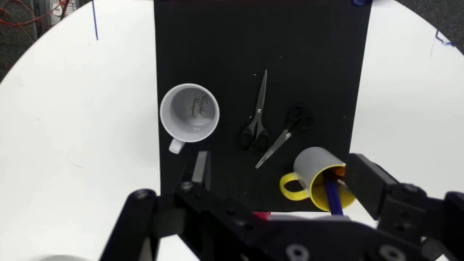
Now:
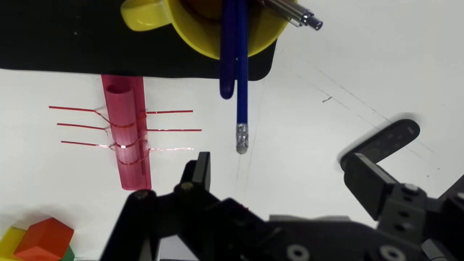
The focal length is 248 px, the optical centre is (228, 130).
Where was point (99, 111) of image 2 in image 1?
hidden
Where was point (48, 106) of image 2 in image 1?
hidden
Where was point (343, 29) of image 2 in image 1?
hidden
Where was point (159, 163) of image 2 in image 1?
out of view
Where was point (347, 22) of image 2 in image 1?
hidden
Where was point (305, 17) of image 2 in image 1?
hidden
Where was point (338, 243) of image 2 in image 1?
on the gripper
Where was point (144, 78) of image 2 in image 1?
[272, 212]
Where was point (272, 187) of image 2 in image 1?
out of view
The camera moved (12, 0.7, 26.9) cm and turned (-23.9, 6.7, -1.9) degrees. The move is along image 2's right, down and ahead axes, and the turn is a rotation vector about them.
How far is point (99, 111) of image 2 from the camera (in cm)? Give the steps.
Same point in image 1: hidden, so can't triangulate
Depth ≈ 29.9 cm
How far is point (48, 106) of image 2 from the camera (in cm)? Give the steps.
Same point in image 1: hidden, so can't triangulate
Depth ≈ 29.0 cm
